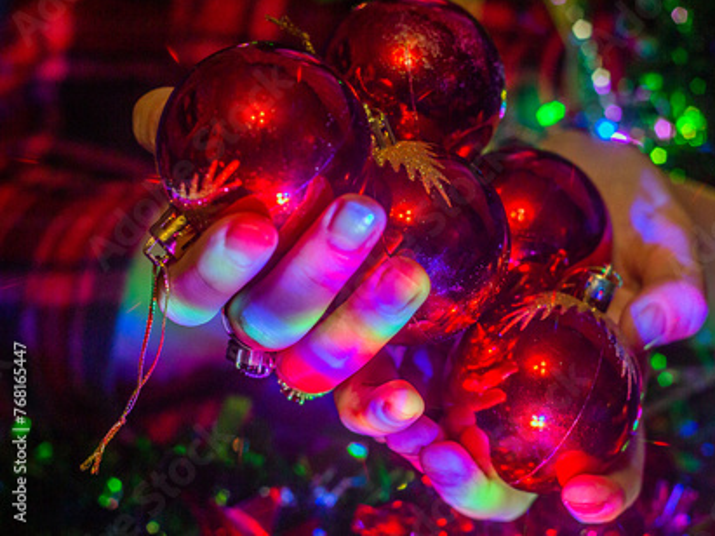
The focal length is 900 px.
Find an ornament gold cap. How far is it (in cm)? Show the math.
Position in the image: (247, 354)
Edge pixels: (221, 312), (267, 375)
Apparent size = √((267 − 221)² + (375 − 312)²) = 78 px
Actual size ≈ 2.0 cm
Depth = focal length × actual size / apparent size = 900 × 2.0 / 78 = 23.1 cm
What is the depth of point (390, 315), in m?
0.214
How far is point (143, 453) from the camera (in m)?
0.321
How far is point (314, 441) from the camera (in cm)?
34.0
